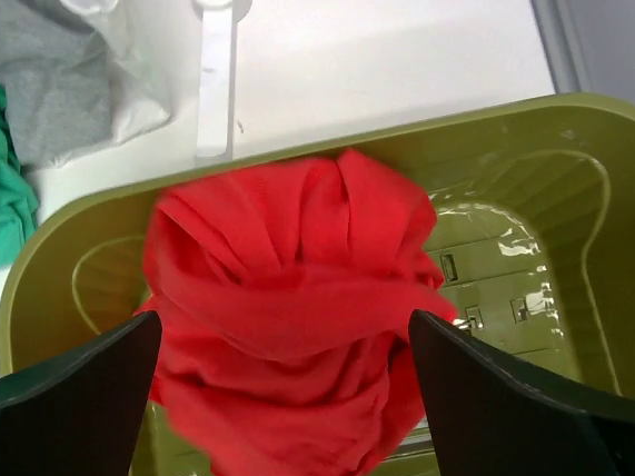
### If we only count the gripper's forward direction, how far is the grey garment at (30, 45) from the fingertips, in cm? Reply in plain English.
The forward distance from the fingertips along the approach axis to the grey garment at (30, 45) is 24.3 cm.

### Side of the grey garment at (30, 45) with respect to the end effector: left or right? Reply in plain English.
In this image, the grey garment at (30, 45) sits on the gripper's left.

